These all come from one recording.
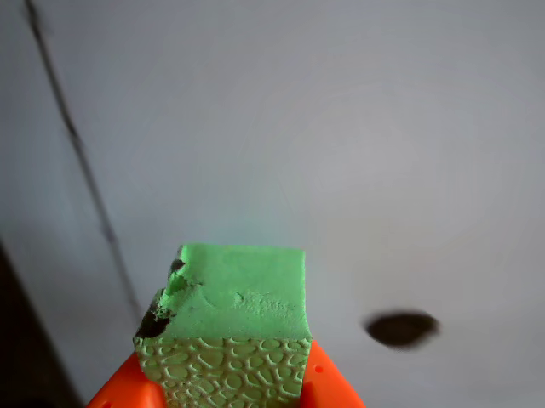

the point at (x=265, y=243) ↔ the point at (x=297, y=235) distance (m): 0.019
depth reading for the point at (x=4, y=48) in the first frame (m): 0.135
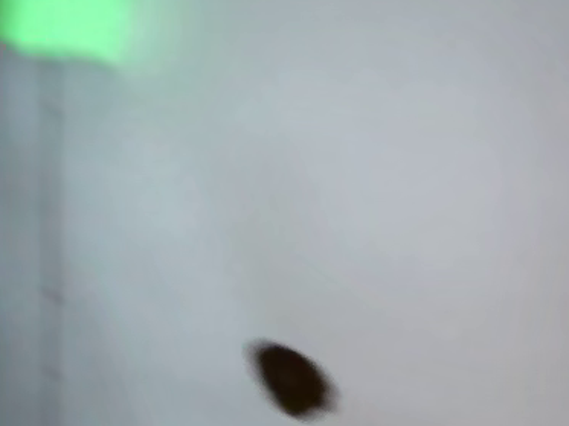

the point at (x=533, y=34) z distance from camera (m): 0.153
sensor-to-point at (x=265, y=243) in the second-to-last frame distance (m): 0.171
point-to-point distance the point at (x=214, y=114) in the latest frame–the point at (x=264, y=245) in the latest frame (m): 0.056
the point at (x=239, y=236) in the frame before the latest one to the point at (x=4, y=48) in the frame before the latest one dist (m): 0.146
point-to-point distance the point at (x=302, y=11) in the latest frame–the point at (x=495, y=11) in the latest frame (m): 0.064
